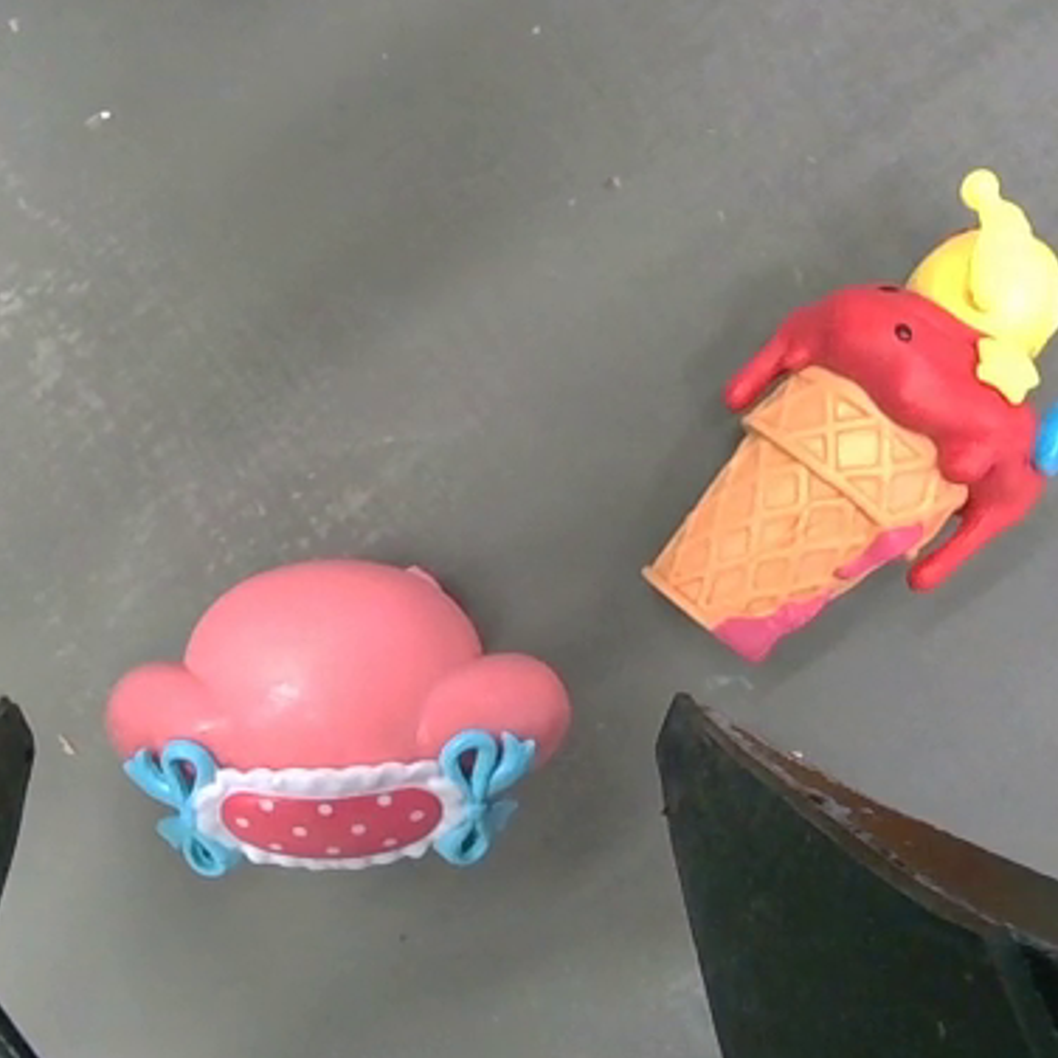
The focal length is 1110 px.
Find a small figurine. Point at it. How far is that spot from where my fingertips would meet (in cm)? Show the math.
Where the fingertips would meet: at (343, 730), depth ≈ 14.9 cm
Small figurine: at (336, 724), depth ≈ 12.7 cm
Forward = object depth - fingertip depth = 12.7 - 14.9 = -2.2 cm
Right of the fingertips ≈ 0.0 cm
Down from the fingertips ≈ -0.4 cm
Total distance = √(forward² + right² + down²) = √((-2.2)² + 0.0² + (-0.4)²) = 2.2 cm
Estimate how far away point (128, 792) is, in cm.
18.2
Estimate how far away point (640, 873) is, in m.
0.180
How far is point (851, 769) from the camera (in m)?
0.179
